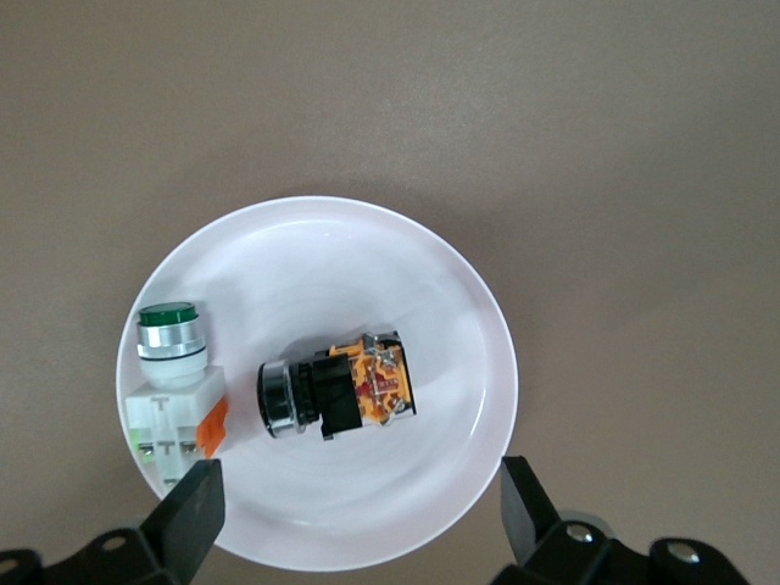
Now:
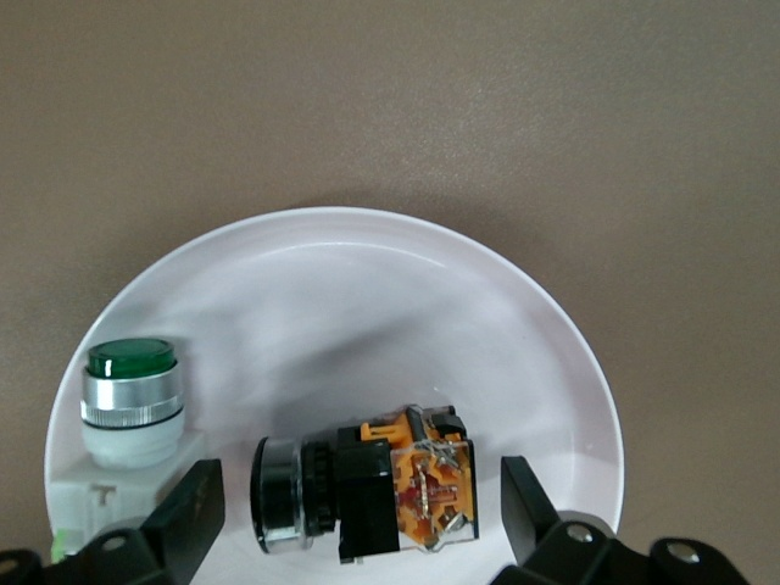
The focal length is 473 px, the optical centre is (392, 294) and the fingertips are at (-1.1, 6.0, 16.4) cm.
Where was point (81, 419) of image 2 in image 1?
[138, 356]
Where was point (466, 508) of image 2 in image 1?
[405, 394]
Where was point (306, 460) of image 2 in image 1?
[293, 373]
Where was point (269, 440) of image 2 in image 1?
[267, 364]
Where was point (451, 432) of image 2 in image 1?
[392, 344]
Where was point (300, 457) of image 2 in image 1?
[288, 373]
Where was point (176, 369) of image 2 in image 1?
[198, 319]
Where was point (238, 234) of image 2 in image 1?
[233, 221]
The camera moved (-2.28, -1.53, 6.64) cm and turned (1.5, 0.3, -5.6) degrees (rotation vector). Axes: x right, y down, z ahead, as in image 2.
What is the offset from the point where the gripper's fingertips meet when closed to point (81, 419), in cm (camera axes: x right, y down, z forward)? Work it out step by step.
Match in image 1: (138, 356)
Lens distortion: small
With the camera's turn undone = (138, 356) rotated by (-1.5, -0.3, 5.6) degrees = (129, 343)
Disparity in y = 343 − 419 = -76 px
Pixels from centre = 343 − 294 = 49 px
Depth = (focal length × move down − pixels from centre × move ahead) / disparity = (473 × (-1.53) − 49 × 6.64) / (-76) = (-723.69 − 325.36) / (-76) = -1049.05 / (-76) = 13.8 cm
Right of the camera = (x − centre x) × depth / focal length = (81 − 392) × 13.8 / 473 = -9.1 cm
Down from the camera = (y − centre y) × depth / focal length = (419 − 294) × 13.8 / 473 = 3.6 cm
Offset = (right, down, depth) − fingertips = (-9.1, 3.6, 13.8) − (-1.1, 6.0, 16.4) = (-8.0, -2.4, -2.6) cm
Would the fingertips close on that exact spot? no
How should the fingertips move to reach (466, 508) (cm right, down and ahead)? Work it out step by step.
Match in image 1: (405, 394)
Lens distortion: small
With the camera's turn undone = (405, 394) rotated by (-1.5, -0.3, 5.6) degrees = (392, 408)
Disparity in y = 408 − 508 = -100 px
Pixels from centre = 408 − 294 = 114 px
Depth = (focal length × move down − pixels from centre × move ahead) / disparity = (473 × (-1.53) − 114 × 6.64) / (-100) = (-723.69 − 756.96) / (-100) = -1480.65 / (-100) = 14.8 cm
Right of the camera = (x − centre x) × depth / focal length = (466 − 392) × 14.8 / 473 = 2.3 cm
Down from the camera = (y − centre y) × depth / focal length = (508 − 294) × 14.8 / 473 = 6.7 cm
Offset = (right, down, depth) − fingertips = (2.3, 6.7, 14.8) − (-1.1, 6.0, 16.4) = (3.4, 0.7, -1.6) cm
Would the fingertips close on that exact spot? maybe
